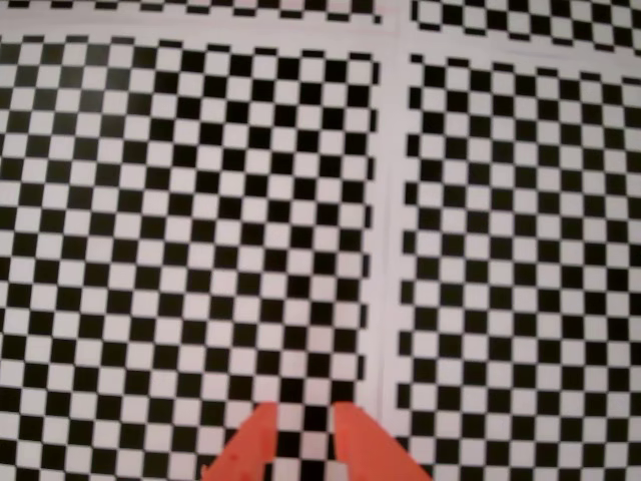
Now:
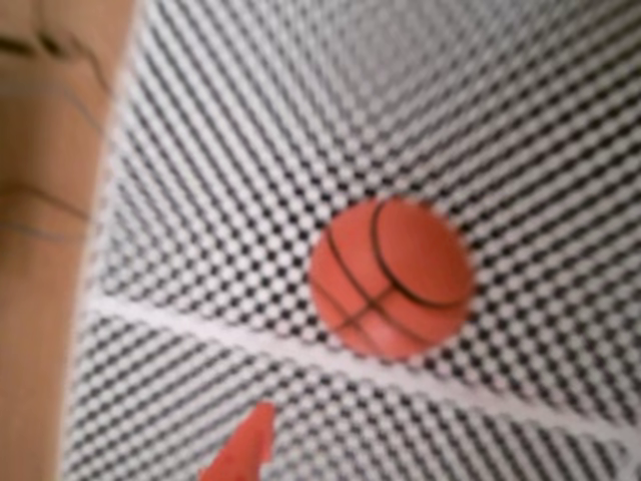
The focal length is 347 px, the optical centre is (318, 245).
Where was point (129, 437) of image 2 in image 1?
out of view
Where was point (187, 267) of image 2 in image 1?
out of view
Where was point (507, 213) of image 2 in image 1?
out of view
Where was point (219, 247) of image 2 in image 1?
out of view
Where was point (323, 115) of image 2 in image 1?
out of view
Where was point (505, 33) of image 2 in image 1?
out of view
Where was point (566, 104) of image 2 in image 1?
out of view
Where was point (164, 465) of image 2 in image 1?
out of view
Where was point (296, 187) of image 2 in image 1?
out of view
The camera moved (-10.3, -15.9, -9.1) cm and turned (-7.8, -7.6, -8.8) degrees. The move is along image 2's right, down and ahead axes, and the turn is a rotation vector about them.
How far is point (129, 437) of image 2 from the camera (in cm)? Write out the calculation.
Same point in image 1: out of view, so can't triangulate
Depth ~ 21.7 cm
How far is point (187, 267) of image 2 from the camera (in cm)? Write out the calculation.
Same point in image 1: out of view, so can't triangulate
Depth ~ 20.5 cm
